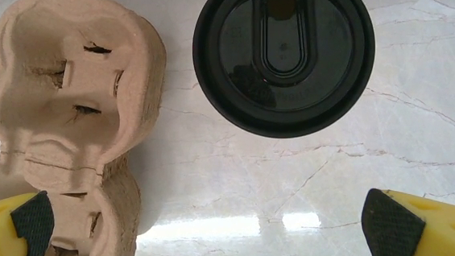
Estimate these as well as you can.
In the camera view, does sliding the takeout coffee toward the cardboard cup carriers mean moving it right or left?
Left

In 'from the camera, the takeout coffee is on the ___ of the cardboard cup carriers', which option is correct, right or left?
Right

